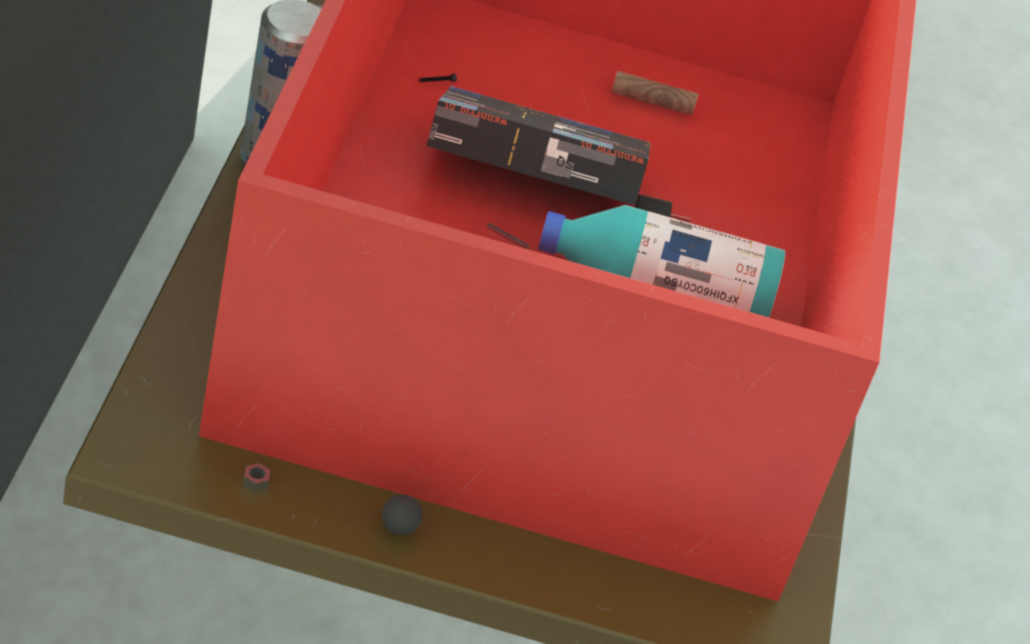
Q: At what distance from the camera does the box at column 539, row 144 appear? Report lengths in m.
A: 1.71 metres
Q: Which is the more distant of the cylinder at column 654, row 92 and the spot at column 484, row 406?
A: the cylinder at column 654, row 92
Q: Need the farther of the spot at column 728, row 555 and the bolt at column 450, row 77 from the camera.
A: the bolt at column 450, row 77
